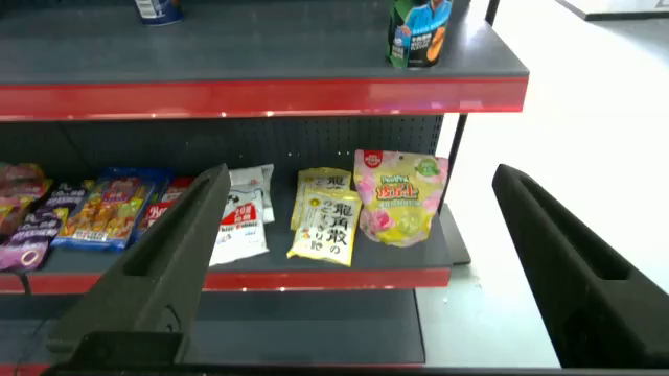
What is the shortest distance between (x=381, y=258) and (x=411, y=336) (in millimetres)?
404

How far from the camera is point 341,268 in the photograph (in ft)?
2.262

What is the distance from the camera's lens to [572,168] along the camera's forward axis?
1656 millimetres

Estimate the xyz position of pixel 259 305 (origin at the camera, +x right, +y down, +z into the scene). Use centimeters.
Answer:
(-22.4, 35.8, 104.0)

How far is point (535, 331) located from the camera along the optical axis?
110.0 cm

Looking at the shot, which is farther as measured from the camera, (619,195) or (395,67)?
(619,195)

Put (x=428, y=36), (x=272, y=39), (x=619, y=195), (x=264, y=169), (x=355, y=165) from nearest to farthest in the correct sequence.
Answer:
(x=428, y=36)
(x=272, y=39)
(x=355, y=165)
(x=264, y=169)
(x=619, y=195)

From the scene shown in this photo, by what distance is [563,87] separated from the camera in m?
2.039

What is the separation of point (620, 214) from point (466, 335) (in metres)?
0.988

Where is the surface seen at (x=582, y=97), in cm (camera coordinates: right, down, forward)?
(144.3, -52.4, 197.5)

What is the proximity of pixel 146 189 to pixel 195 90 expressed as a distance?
521 mm

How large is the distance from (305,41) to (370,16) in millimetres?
140

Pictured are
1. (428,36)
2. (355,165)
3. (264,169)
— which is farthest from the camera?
(264,169)

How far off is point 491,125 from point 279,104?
1716 mm

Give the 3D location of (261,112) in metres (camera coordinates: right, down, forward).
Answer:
(-0.083, -0.088, 0.397)

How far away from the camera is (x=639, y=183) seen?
1595 millimetres

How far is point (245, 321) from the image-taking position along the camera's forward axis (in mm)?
1013

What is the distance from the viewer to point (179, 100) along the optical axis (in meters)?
0.392

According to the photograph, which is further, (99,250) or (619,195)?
(619,195)

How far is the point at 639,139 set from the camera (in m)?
1.767

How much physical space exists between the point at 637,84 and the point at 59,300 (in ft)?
9.945

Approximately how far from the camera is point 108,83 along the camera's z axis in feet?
1.269

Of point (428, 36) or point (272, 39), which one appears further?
point (272, 39)
